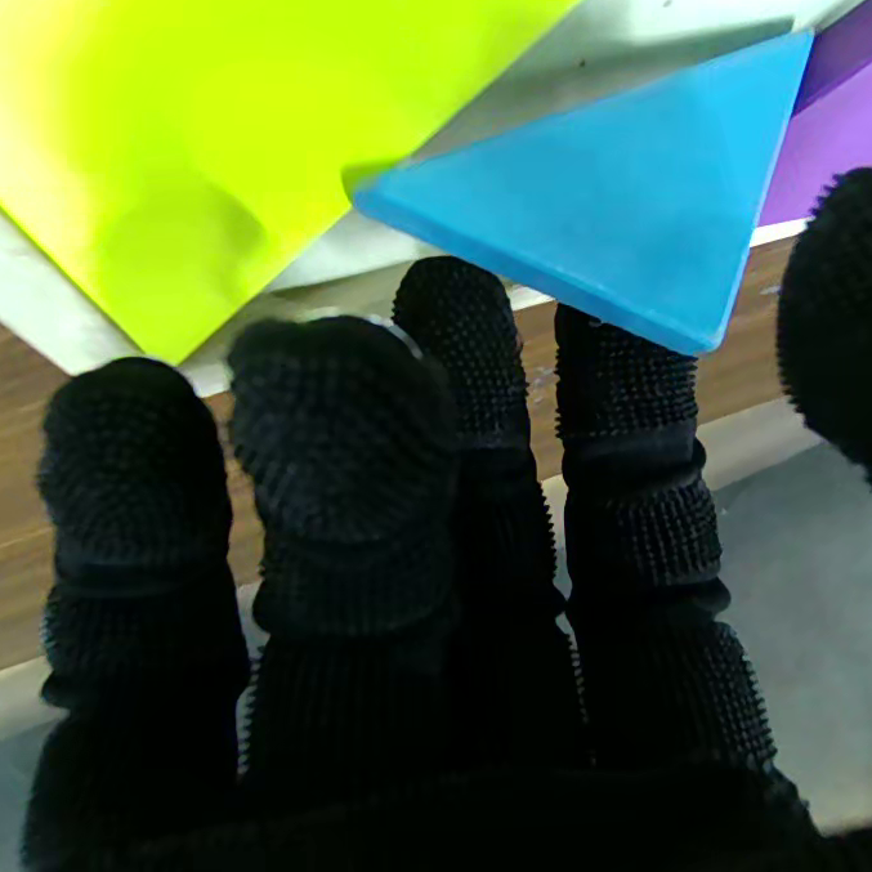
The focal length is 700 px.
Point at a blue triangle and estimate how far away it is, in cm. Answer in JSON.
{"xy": [624, 222], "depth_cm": 8.9}
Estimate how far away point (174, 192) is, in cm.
7.5
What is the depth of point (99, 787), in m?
0.086
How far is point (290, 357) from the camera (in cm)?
6.7
